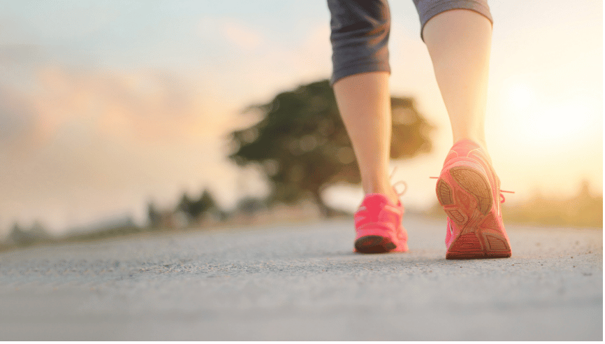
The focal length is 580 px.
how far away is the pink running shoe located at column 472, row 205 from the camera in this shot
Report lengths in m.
0.834
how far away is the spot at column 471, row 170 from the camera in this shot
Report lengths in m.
0.812
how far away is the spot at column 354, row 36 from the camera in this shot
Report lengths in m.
1.149
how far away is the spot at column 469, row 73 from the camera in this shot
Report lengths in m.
0.867
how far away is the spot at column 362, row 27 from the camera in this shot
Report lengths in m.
1.148
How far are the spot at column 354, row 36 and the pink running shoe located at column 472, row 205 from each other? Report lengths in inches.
18.4
